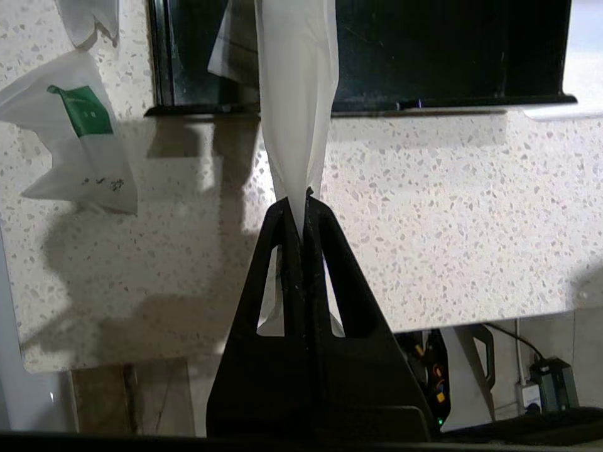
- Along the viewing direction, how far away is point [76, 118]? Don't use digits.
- Eighteen centimetres.
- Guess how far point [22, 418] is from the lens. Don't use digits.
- Forty-three centimetres.
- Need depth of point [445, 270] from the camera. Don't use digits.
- Twenty-seven centimetres.
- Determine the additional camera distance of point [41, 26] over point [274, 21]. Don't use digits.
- Seven centimetres.
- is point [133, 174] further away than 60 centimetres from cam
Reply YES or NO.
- NO.
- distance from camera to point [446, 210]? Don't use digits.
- Twenty-six centimetres.
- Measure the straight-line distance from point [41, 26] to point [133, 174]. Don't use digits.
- Nine centimetres.
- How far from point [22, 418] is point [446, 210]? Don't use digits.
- Fifty centimetres.
